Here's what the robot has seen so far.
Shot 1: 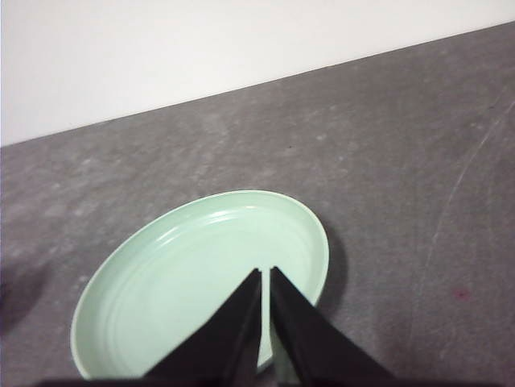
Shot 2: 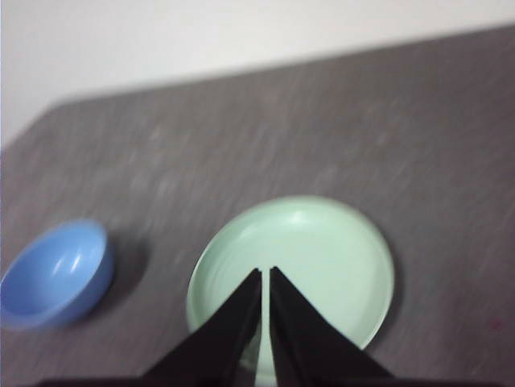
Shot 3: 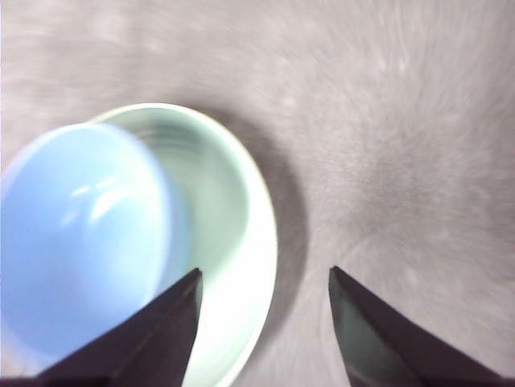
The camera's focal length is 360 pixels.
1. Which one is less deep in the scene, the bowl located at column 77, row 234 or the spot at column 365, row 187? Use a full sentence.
From the camera's viewpoint, the closer of the bowl located at column 77, row 234 and the spot at column 365, row 187 is the spot at column 365, row 187.
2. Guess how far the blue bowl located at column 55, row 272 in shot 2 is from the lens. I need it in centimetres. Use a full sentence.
The camera sees the blue bowl located at column 55, row 272 in shot 2 at a depth of 46.5 centimetres.
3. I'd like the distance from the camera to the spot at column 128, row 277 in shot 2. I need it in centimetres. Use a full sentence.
From where the picture was taken, the spot at column 128, row 277 in shot 2 is about 44.6 centimetres away.
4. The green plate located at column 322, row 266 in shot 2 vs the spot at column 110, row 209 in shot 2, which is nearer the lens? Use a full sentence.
Between the green plate located at column 322, row 266 in shot 2 and the spot at column 110, row 209 in shot 2, the one closer to the camera is the green plate located at column 322, row 266 in shot 2.
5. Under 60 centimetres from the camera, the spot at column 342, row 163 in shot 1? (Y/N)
Y.
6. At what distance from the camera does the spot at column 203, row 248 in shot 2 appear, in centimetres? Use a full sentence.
The range from the camera to the spot at column 203, row 248 in shot 2 is 44.4 centimetres.
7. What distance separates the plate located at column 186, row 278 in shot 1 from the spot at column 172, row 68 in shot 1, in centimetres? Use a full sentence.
A string stretched from the plate located at column 186, row 278 in shot 1 to the spot at column 172, row 68 in shot 1 would measure 51.4 centimetres.
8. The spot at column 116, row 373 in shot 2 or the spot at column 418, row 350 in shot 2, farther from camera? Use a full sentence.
Between the spot at column 116, row 373 in shot 2 and the spot at column 418, row 350 in shot 2, the more distant from the lens is the spot at column 116, row 373 in shot 2.
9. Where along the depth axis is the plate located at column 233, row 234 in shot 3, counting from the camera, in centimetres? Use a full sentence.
The z-distance from the camera to the plate located at column 233, row 234 in shot 3 is 23.1 centimetres.
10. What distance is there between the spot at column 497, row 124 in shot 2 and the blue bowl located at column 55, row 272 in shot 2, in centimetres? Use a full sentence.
A string stretched from the spot at column 497, row 124 in shot 2 to the blue bowl located at column 55, row 272 in shot 2 would measure 58.0 centimetres.
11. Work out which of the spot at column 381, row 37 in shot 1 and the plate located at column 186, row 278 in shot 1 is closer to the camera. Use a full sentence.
From the camera's viewpoint, the closer of the spot at column 381, row 37 in shot 1 and the plate located at column 186, row 278 in shot 1 is the plate located at column 186, row 278 in shot 1.
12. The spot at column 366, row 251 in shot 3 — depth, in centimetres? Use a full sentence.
Looking through the camera, the spot at column 366, row 251 in shot 3 is about 20.1 centimetres away.
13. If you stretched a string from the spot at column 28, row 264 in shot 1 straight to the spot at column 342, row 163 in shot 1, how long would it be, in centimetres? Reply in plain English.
Straight-line distance, the spot at column 28, row 264 in shot 1 to the spot at column 342, row 163 in shot 1: 36.6 centimetres.
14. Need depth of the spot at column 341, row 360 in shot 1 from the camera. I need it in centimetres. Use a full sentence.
The distance between the camera and the spot at column 341, row 360 in shot 1 comes out to 7.1 centimetres.
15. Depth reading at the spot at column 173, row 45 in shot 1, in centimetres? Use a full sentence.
The spot at column 173, row 45 in shot 1 appears at a camera distance of 67.9 centimetres.
